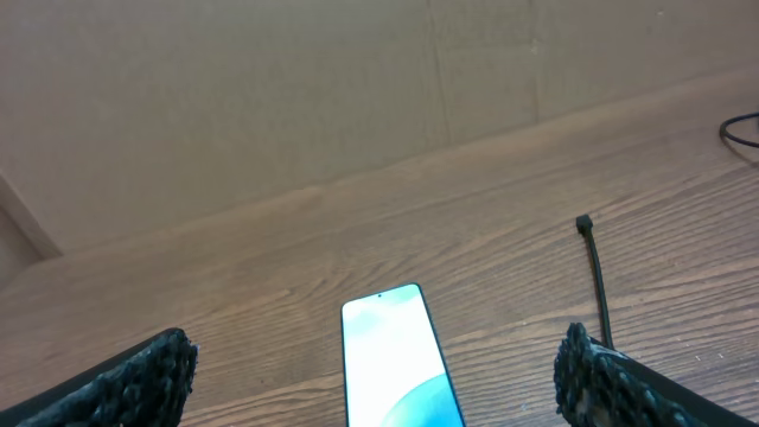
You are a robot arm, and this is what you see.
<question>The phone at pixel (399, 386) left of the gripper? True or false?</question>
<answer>false</answer>
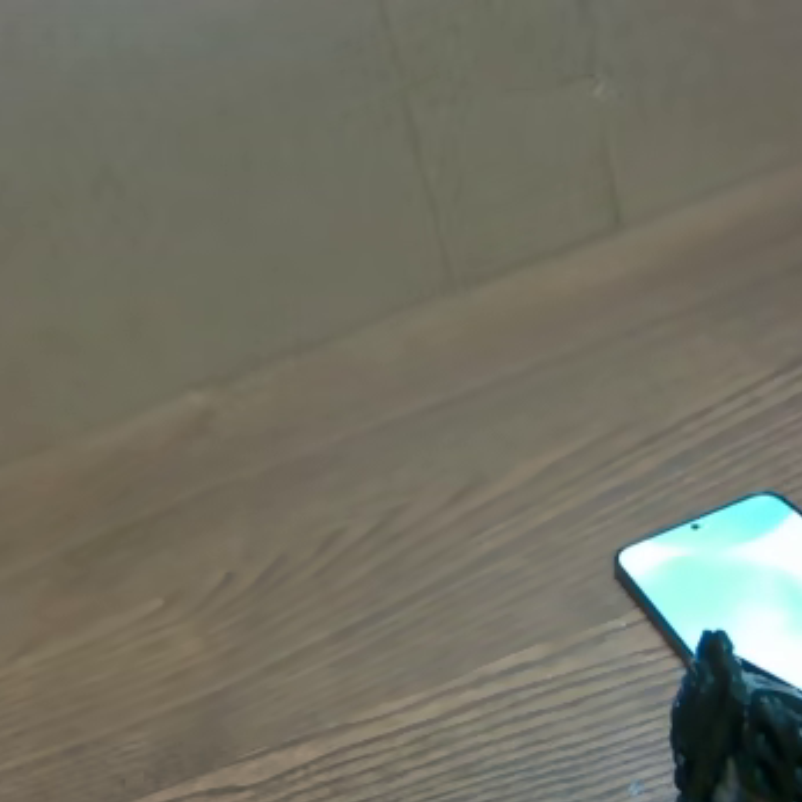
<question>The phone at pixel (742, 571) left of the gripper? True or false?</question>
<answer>false</answer>
